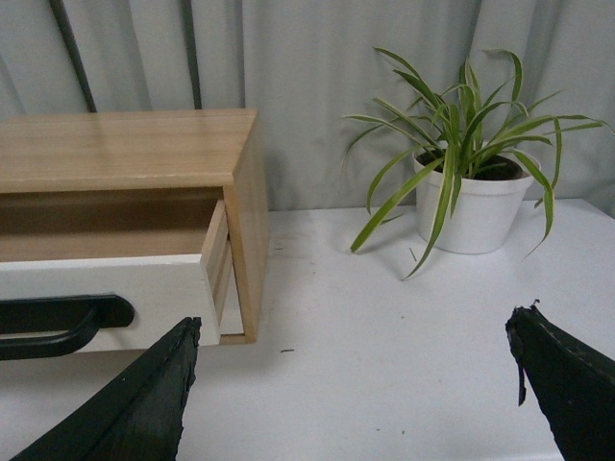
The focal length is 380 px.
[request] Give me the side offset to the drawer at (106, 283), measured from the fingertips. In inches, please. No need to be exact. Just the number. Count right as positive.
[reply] -6
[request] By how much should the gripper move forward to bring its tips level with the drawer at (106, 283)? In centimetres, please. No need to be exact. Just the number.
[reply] 13
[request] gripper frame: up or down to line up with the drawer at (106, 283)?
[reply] down
